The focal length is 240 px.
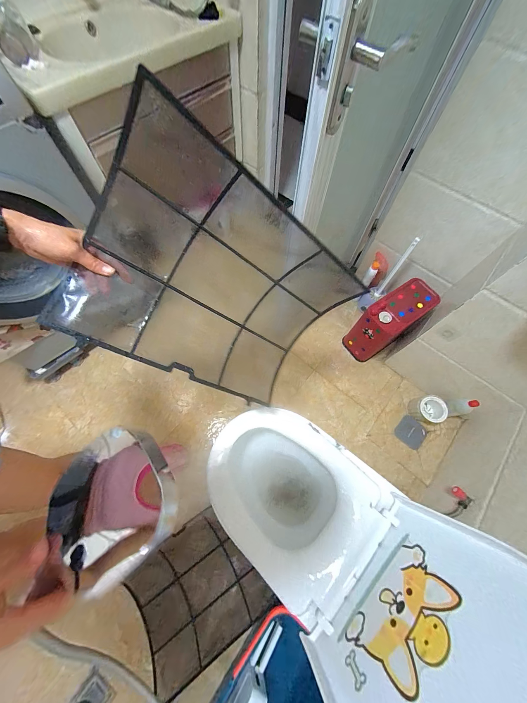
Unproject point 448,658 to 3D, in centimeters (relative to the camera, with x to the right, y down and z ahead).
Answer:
(26.1, 43.3, 34.4)

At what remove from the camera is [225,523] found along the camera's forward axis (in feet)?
1.985

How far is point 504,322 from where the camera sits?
2.275 ft

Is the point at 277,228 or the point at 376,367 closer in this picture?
the point at 277,228

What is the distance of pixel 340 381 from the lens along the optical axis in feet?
3.867

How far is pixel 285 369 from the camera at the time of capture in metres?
1.209

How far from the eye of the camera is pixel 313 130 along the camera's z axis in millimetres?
455

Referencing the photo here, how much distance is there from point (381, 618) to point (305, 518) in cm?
31.5

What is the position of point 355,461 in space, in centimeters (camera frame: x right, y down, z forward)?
(25.2, 29.9, 66.6)

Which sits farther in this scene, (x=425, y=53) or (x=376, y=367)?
(x=376, y=367)

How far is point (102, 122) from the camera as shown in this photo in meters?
0.772

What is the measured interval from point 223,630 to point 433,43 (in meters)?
1.749

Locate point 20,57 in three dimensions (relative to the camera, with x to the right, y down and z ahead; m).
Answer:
(-0.701, -0.850, 0.705)

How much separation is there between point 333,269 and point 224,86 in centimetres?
116.6

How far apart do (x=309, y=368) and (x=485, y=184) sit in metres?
0.914

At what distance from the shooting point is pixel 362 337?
113.4cm

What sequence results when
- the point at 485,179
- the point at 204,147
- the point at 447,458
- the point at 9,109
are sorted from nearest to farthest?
the point at 204,147, the point at 9,109, the point at 485,179, the point at 447,458

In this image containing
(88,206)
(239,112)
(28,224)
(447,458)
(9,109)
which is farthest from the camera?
(239,112)

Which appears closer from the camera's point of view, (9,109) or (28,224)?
(28,224)

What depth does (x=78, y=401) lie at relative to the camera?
3.649 ft

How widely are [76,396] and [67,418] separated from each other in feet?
0.321

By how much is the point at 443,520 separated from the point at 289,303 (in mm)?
539

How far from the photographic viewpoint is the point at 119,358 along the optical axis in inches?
46.55
